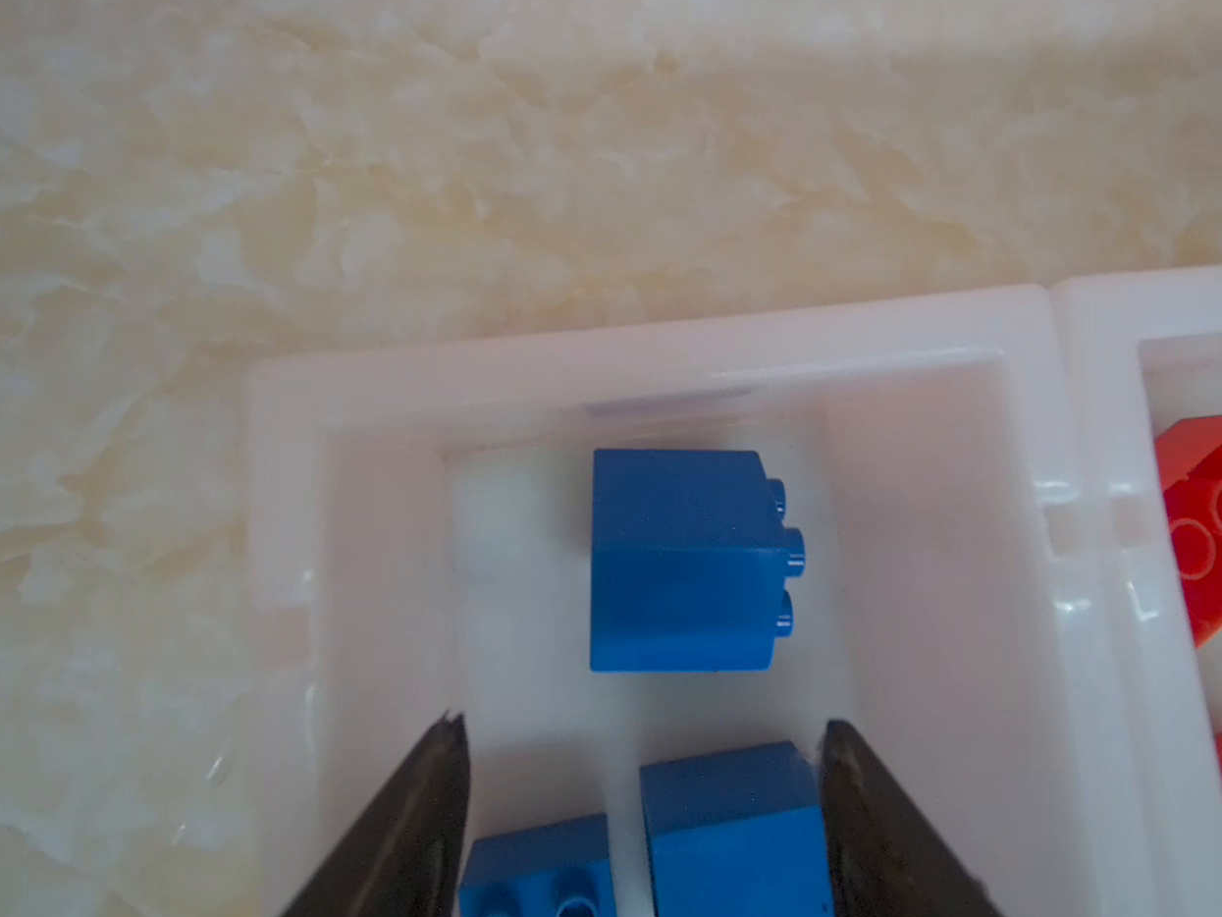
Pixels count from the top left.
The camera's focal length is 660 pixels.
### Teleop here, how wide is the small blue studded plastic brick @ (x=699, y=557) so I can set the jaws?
0.037 m

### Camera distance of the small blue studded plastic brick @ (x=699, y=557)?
0.113 m

